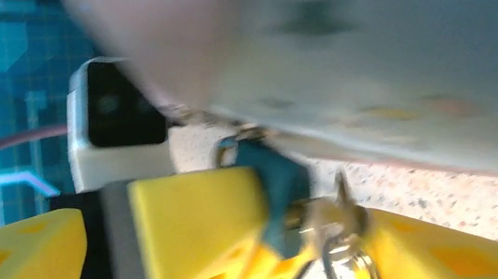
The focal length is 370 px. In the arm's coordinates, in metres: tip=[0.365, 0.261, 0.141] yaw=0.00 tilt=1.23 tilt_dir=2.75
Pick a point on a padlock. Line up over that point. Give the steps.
Padlock: at (271, 185)
Going straight down, the gripper lands at: (217, 226)
Gap right in the image ≈ 0.004 m
Gap up in the image ≈ 0.010 m
Image right, in the arm's axes = (cos(yaw), sin(yaw)) = (cos(0.00), sin(0.00)) = (1.000, 0.000)
Image up, in the arm's axes = (-sin(yaw), cos(yaw)) = (0.000, 1.000)
Move = gap right · image right + gap up · image up = 0.004 · (1.000, 0.000) + 0.010 · (0.000, 1.000) = (0.004, 0.010) m
New position = tip + move = (0.365, 0.261) + (0.004, 0.010) = (0.369, 0.271) m
Distance to move = √(0.004² + 0.010²) = 0.011 m
Lined up before the move (within 0.02 m)? 0.011 < 0.02, so yes
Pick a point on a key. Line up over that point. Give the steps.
Key: at (333, 215)
Going straight down, the gripper lands at: (217, 226)
Gap right in the image ≈ 0.018 m
Gap up in the image ≈ 0.007 m
Image right, in the arm's axes = (cos(yaw), sin(yaw)) = (cos(0.00), sin(0.00)) = (1.000, 0.000)
Image up, in the arm's axes = (-sin(yaw), cos(yaw)) = (0.000, 1.000)
Move = gap right · image right + gap up · image up = 0.018 · (1.000, 0.000) + 0.007 · (0.000, 1.000) = (0.018, 0.007) m
New position = tip + move = (0.365, 0.261) + (0.018, 0.007) = (0.383, 0.268) m
Distance to move = √(0.018² + 0.007²) = 0.019 m
Lined up before the move (within 0.02 m)? 0.019 < 0.02, so yes
